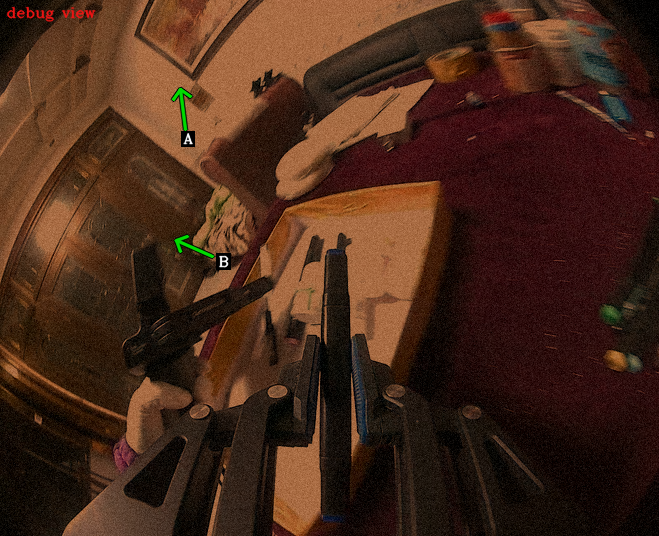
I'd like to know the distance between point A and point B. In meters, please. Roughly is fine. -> 1.8 m
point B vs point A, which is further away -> Point B
